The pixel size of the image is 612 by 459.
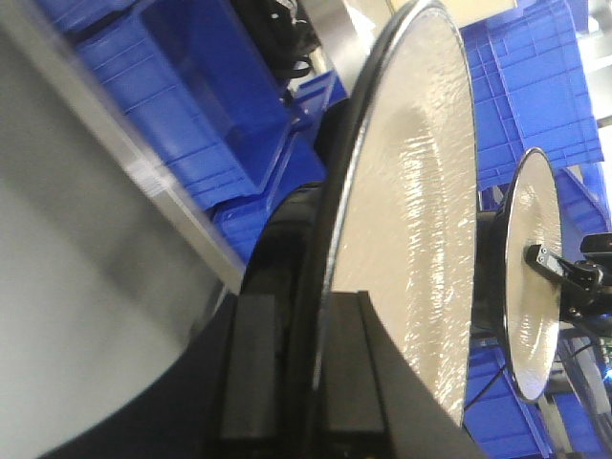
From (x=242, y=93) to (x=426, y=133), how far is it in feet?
3.449

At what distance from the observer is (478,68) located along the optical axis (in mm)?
1084

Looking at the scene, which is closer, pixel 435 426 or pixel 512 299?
pixel 435 426

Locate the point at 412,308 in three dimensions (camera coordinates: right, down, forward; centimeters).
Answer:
(5.4, 4.7, 22.1)

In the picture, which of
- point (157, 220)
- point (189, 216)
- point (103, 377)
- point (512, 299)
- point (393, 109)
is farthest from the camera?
point (157, 220)

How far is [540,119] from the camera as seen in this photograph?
113.6 centimetres

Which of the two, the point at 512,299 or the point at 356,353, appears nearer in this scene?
the point at 356,353

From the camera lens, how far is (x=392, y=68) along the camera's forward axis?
157 mm

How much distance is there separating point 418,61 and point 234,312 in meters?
0.116

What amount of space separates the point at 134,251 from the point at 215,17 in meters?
0.687

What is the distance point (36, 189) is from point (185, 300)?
1.797 feet

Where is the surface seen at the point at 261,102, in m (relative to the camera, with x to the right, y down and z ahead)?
(-0.089, -0.270, 1.205)

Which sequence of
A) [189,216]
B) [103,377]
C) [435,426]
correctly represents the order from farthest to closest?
[103,377], [189,216], [435,426]

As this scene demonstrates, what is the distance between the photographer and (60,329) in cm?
111.9

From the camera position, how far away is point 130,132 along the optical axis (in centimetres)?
93.3

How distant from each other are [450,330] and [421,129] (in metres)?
0.110

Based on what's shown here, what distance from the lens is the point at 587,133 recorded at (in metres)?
1.133

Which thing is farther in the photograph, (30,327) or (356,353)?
(30,327)

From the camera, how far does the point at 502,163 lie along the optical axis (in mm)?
1230

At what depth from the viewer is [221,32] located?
44.13 inches

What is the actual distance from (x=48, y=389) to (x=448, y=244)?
1103 mm

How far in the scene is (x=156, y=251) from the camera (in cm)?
143.7

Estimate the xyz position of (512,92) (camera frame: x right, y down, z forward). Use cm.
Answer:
(50.3, -27.1, 111.0)
